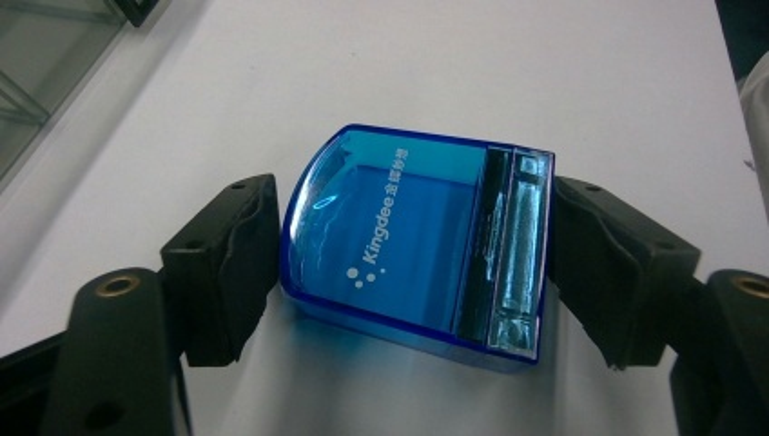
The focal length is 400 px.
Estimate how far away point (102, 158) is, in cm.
12.2
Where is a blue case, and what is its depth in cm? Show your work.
Pixel: (418, 240)
Edge pixels: (283, 227), (546, 261)
Span in pixels = sqrt((546 - 283)^2 + (261 - 227)^2) = 265 px
Physical span: about 5.5 cm
Distance from the camera = focal length * physical span / span in pixels = 400 * 5.5 / 265 = 8.3 cm
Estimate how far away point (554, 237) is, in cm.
8.9
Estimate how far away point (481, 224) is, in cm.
8.8
